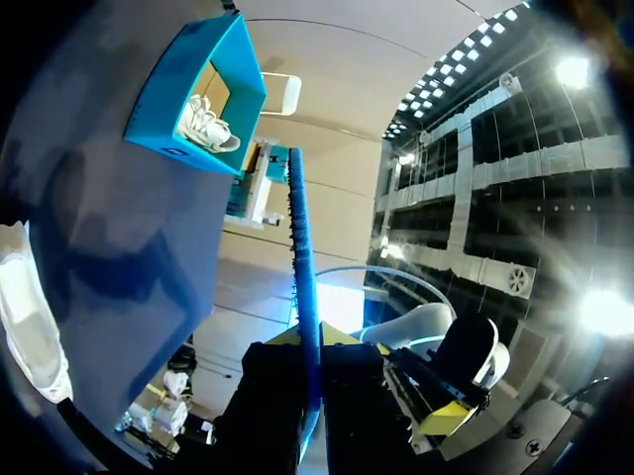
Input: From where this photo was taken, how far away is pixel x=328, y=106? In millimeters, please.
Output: approximately 2138 millimeters
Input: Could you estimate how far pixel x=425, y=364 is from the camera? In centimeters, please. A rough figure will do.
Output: approximately 19 centimeters
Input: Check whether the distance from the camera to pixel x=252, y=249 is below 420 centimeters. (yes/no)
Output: yes
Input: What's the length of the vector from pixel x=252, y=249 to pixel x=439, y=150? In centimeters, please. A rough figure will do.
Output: approximately 540 centimeters
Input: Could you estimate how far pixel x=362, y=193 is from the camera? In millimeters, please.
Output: approximately 2409 millimeters
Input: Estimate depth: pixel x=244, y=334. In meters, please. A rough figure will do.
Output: approximately 2.09 meters
